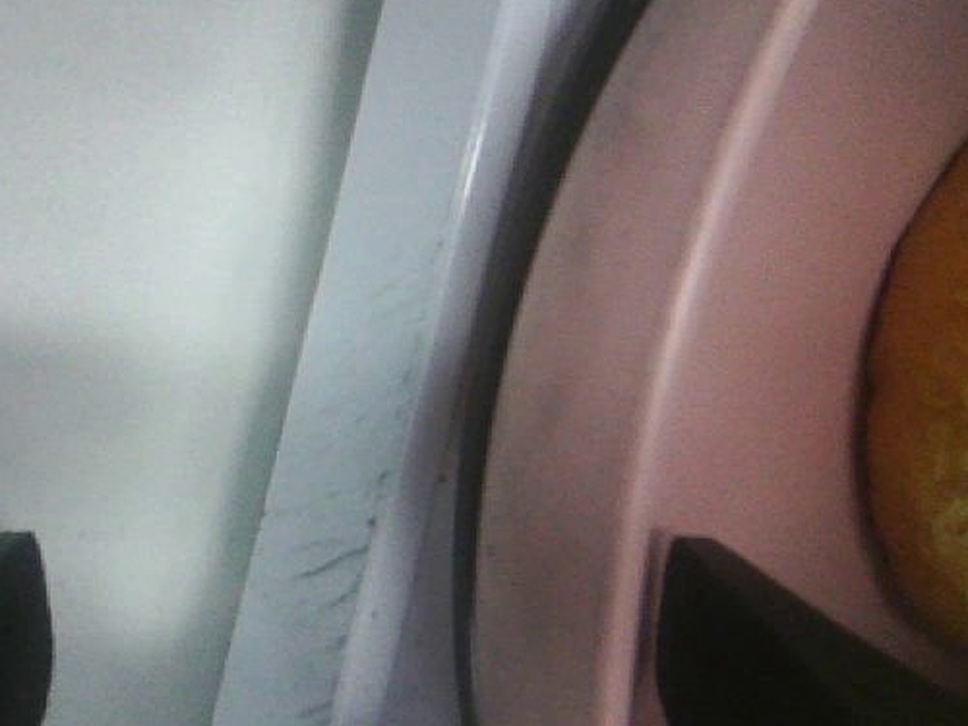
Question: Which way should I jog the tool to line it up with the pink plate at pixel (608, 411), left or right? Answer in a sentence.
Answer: Compared with the jaws, the pink plate at pixel (608, 411) is off to the right.

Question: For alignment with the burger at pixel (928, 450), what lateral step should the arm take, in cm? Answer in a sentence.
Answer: The left/right displacement of the burger at pixel (928, 450) relative to the tool tip is 8.6 cm right.

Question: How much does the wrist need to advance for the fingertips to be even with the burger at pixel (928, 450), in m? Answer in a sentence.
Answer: For the fingertips to be even with the burger at pixel (928, 450), the arm must advance 0.027 m.

